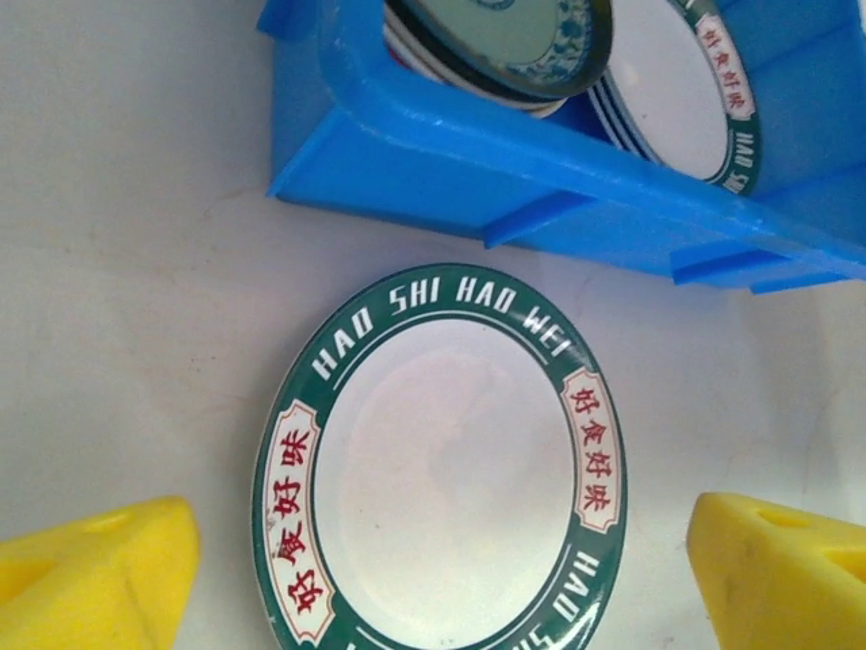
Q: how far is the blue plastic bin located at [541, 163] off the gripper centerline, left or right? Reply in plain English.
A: Seen from the wrist camera, the blue plastic bin located at [541, 163] is offset from the fingertips by 2.8 cm to the right.
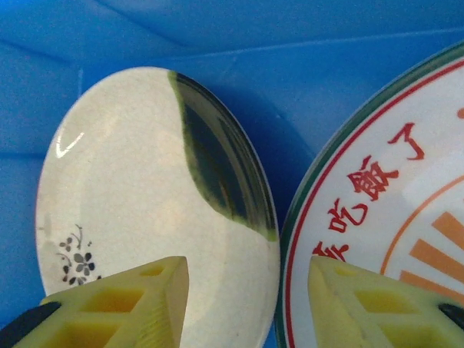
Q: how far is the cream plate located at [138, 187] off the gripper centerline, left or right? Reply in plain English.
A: Seen from the wrist camera, the cream plate located at [138, 187] is offset from the fingertips by 5.3 cm to the left.
